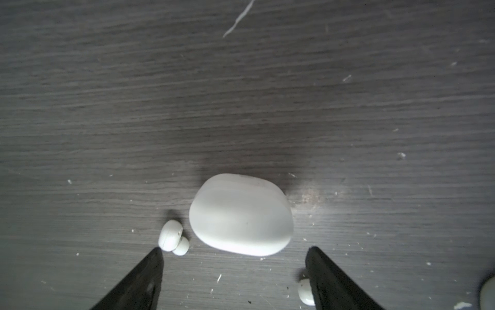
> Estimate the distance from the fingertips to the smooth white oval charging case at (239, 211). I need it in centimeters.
2 centimeters
